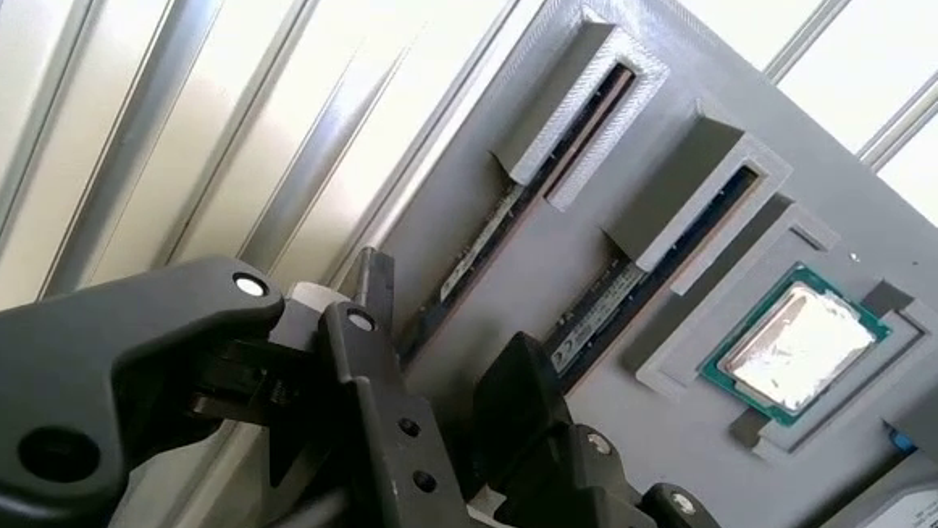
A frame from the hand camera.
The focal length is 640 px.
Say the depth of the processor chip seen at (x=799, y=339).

16.6cm.

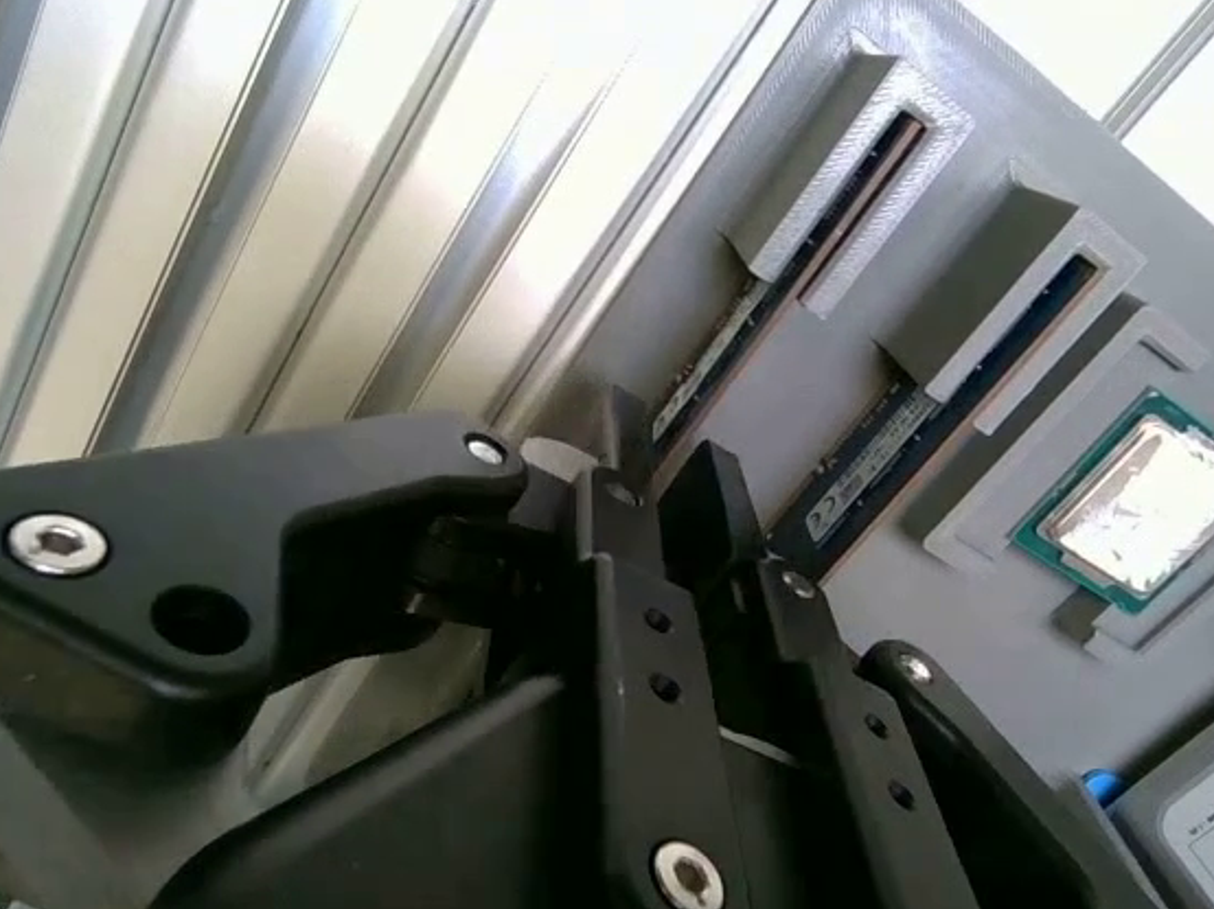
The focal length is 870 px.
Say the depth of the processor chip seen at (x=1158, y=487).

16.1cm.

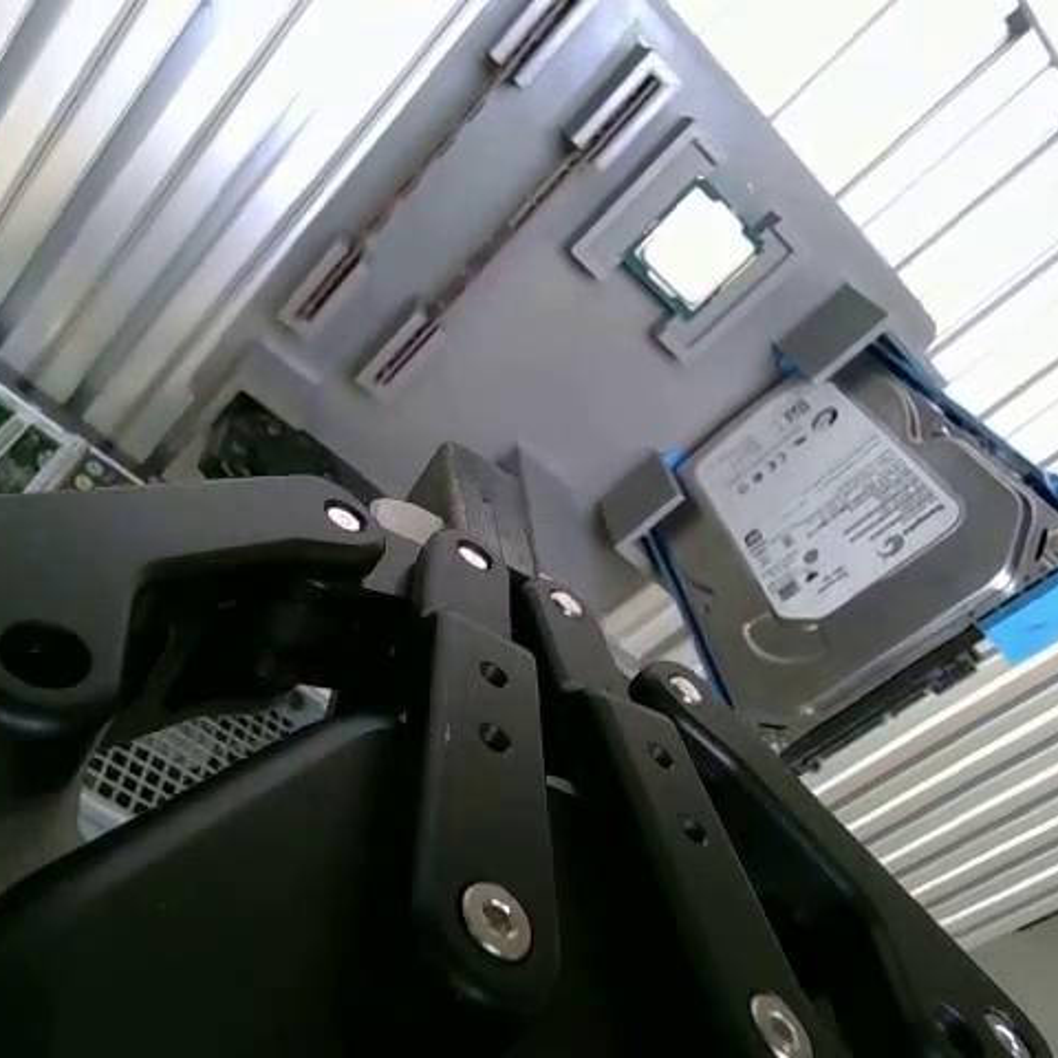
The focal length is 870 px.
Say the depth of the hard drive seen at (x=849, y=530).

26.6cm.

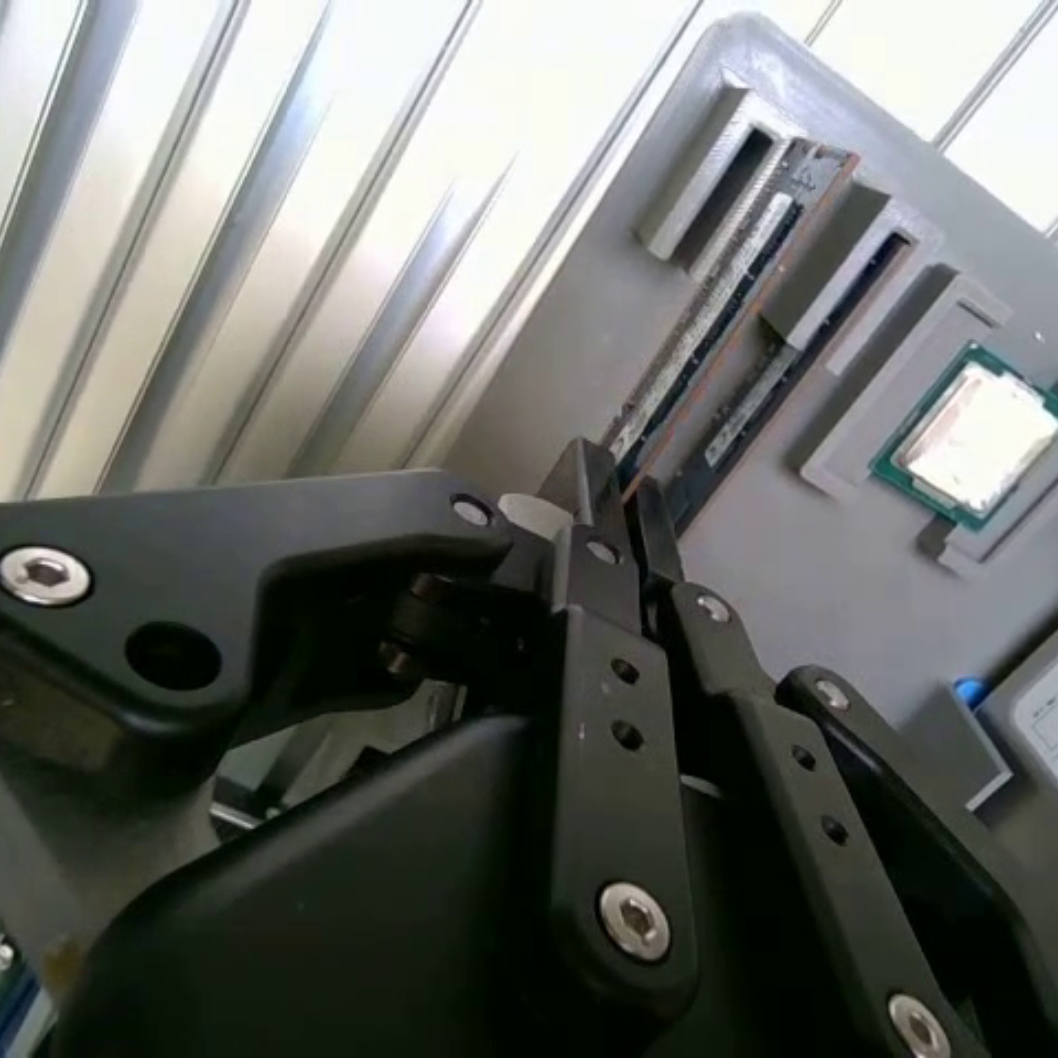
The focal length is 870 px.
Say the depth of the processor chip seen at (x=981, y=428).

20.8cm.

